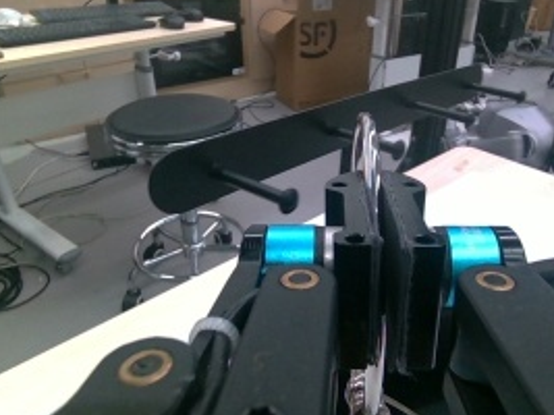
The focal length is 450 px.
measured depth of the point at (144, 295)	1.33 metres
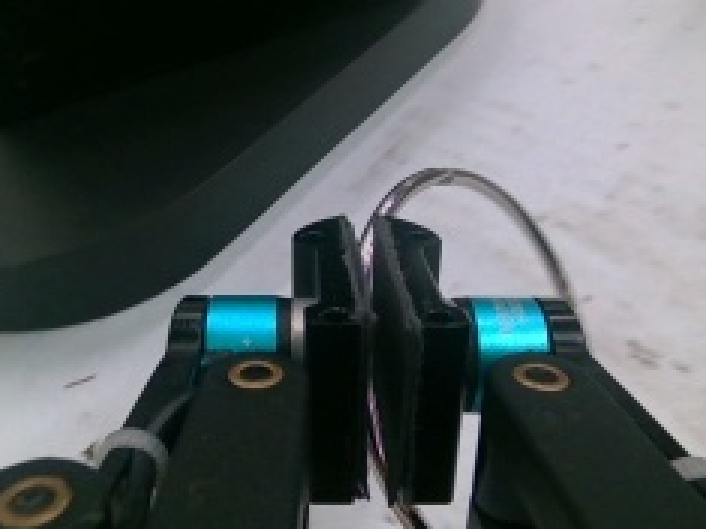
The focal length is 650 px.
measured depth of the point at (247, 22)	0.26 metres
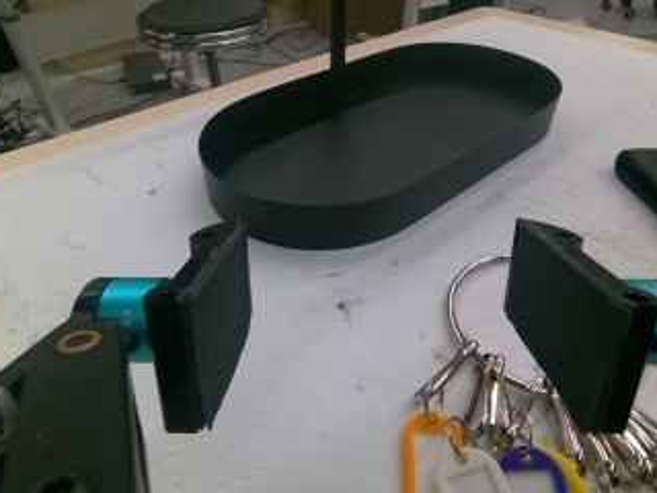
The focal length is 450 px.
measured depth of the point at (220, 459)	0.16 metres
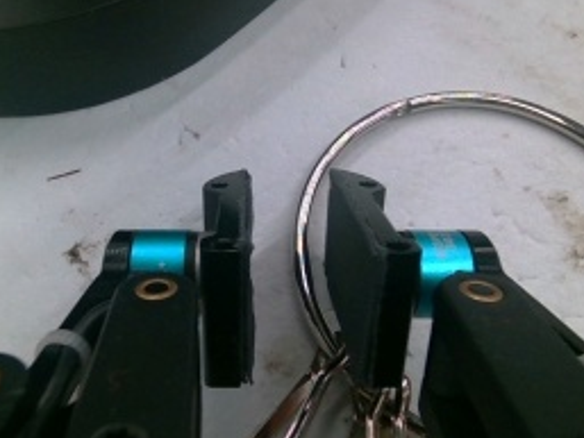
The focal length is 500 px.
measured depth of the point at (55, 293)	0.11 metres
